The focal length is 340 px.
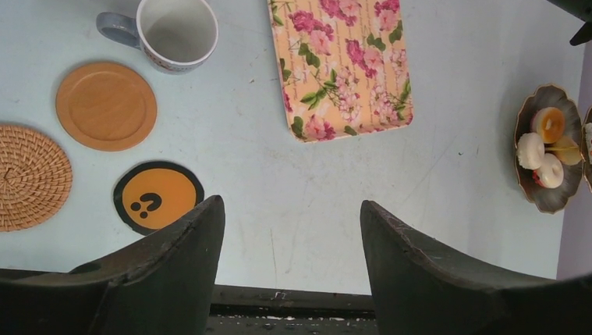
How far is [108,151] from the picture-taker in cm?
33.8

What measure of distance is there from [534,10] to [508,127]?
26.1cm

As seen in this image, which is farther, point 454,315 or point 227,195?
point 227,195

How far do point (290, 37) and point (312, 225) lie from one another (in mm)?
246

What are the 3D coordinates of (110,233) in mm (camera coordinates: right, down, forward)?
(-191, 67, 343)

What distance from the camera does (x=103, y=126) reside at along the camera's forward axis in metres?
0.334

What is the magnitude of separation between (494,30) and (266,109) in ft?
1.624

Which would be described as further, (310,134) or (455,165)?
(455,165)

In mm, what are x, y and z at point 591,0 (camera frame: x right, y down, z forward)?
(204, -115, 229)

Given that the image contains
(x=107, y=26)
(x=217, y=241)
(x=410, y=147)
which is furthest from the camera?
(x=410, y=147)

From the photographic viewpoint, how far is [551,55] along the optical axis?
71.2 centimetres

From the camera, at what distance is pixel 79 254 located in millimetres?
331

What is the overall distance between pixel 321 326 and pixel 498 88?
1.757ft

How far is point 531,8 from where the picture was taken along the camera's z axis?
0.678 m

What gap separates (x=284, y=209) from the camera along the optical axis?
1.418 feet

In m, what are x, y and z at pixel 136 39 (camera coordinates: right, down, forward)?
(-0.147, -0.118, 0.307)

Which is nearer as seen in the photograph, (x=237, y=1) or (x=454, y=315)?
(x=454, y=315)

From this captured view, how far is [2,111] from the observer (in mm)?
301

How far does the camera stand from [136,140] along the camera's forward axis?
0.349 metres

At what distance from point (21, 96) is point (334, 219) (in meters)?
0.373

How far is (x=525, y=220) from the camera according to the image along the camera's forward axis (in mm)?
674

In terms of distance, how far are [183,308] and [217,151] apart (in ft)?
1.010

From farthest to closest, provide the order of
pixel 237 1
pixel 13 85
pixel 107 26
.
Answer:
pixel 237 1 → pixel 13 85 → pixel 107 26
